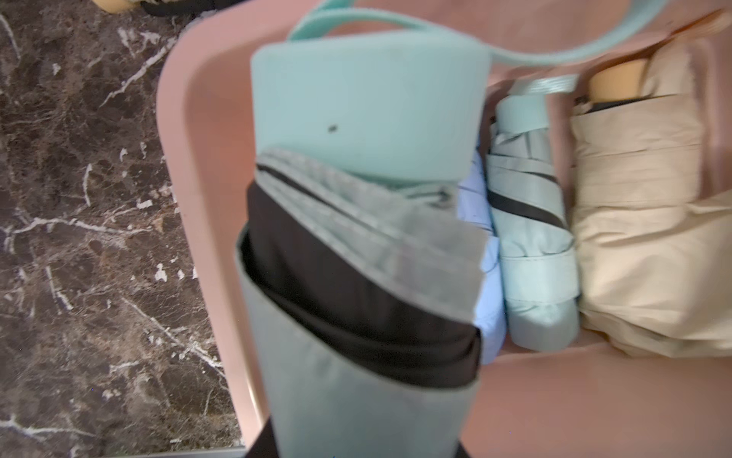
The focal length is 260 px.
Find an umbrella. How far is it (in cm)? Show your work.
Location: (524, 191)
Edge pixels: (531, 81), (534, 349)
Span in the image = √((534 − 531)² + (349 − 81)²) = 268 px
True span ≈ 16.3 cm
Distance from the camera = focal length × true span / span in the image = 260 × 16.3 / 268 = 15.8 cm
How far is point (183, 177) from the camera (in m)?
0.098
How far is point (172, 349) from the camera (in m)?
0.288
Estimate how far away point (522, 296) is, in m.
0.167
